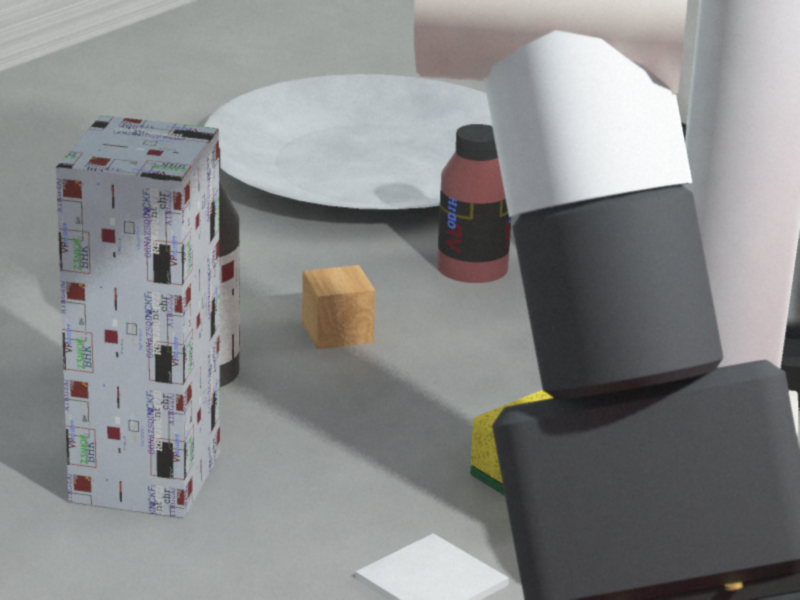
How far from the camera would you say the spot at pixel column 425, row 562 is? Measure in centimeters. Round it. Answer in a sentence.
Answer: The spot at pixel column 425, row 562 sits about 120cm away.
How far from the camera would you say the tile at pixel column 431, row 573 is? Measure in centimeters. Round it. Answer in a sentence.
Answer: The tile at pixel column 431, row 573 sits about 120cm away.
How far from the camera would you say the plate at pixel column 348, row 138 is? Measure in centimeters. Round it. Answer in a sentence.
Answer: The plate at pixel column 348, row 138 sits about 171cm away.
